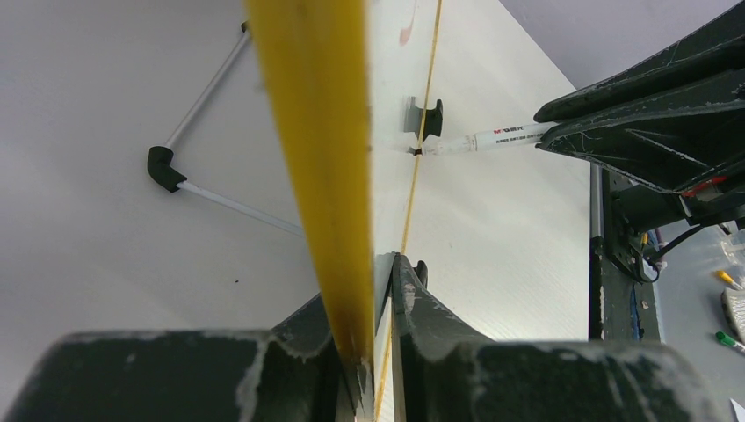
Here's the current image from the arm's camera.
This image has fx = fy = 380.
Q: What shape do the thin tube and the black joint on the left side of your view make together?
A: They make a bent, V-like corner shape.
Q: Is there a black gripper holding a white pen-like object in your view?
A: Yes, a black gripper on the right is holding a white pen-like object.
Q: Operator question: is the marker near (x=501, y=136) to the gripper's left in this view?
A: Nope.
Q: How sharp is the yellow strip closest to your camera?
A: Blurry and out of focus.
